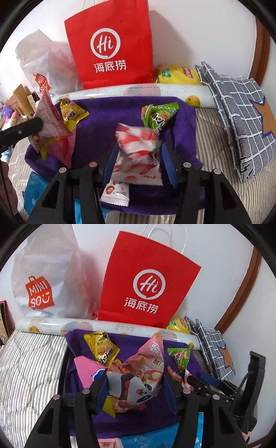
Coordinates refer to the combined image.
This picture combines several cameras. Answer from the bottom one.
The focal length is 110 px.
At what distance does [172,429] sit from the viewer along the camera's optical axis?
0.104 metres

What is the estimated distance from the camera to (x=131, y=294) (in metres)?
0.250

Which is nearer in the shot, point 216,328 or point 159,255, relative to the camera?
point 159,255

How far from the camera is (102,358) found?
0.196m

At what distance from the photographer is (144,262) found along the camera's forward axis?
0.189 meters

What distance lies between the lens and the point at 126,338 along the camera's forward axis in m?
0.253

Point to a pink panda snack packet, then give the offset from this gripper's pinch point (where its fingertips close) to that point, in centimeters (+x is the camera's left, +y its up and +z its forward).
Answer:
(138, 379), offset (-0.2, 0.2, -3.7)

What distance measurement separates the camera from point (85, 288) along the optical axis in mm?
232

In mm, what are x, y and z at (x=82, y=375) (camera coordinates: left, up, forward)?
(73, -44, 129)

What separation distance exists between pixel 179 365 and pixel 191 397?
211mm

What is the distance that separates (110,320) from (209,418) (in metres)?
0.303

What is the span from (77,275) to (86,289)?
0.055 meters

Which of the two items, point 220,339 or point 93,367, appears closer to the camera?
point 93,367

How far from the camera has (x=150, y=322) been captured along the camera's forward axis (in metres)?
0.317

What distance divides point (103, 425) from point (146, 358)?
4.91 inches

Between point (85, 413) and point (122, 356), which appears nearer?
point (85, 413)

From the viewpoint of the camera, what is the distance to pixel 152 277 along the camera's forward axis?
8.66 inches

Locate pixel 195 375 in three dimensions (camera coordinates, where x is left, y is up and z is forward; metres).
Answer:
(-0.164, -0.087, 0.253)
